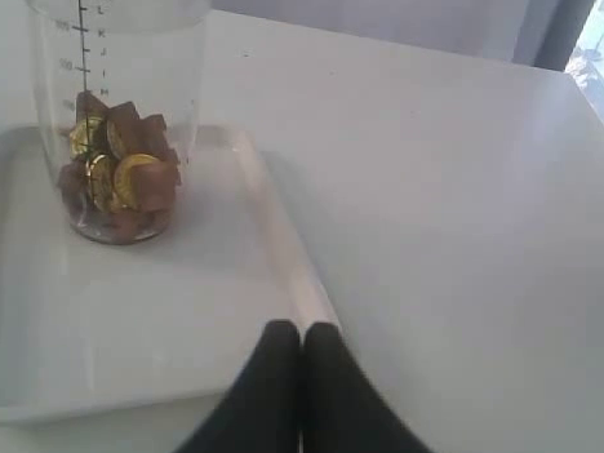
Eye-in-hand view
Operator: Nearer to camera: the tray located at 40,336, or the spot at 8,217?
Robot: tray located at 40,336
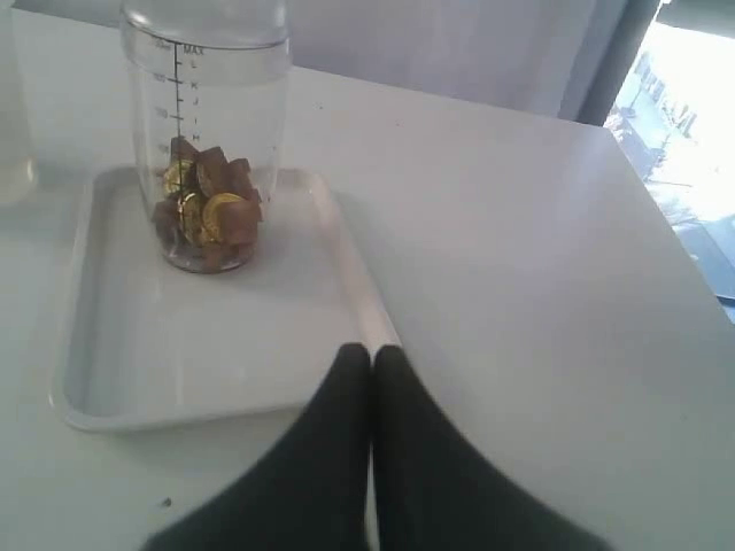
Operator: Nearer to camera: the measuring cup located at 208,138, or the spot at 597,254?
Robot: measuring cup located at 208,138
